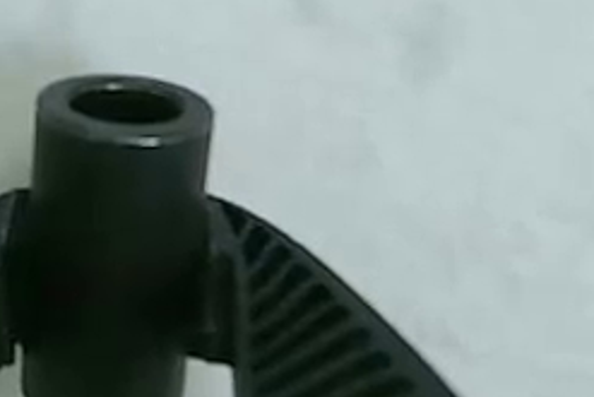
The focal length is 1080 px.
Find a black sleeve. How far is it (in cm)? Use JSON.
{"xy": [119, 150], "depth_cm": 10.9}
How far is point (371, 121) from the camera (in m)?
0.136
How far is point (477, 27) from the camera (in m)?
0.135
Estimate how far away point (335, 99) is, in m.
0.136
